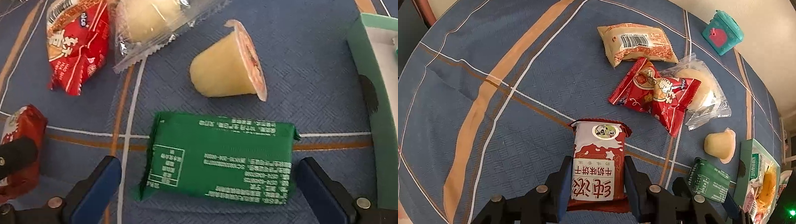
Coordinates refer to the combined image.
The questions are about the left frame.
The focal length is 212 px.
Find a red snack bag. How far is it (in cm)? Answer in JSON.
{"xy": [80, 49], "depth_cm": 12.1}
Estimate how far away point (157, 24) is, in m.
0.13
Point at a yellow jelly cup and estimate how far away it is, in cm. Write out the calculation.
Position in the image: (224, 66)
Edges: (227, 96), (233, 19)
Apparent size = sqrt((233 - 227)^2 + (96 - 19)^2) = 77 px
Physical size: about 4.2 cm
Depth = focal length * physical size / apparent size = 212 * 4.2 / 77 = 11.6 cm
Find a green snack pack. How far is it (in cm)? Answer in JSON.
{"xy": [220, 156], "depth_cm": 9.3}
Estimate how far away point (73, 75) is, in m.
0.12
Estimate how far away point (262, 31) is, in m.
0.15
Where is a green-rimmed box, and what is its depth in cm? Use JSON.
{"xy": [372, 73], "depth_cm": 10.3}
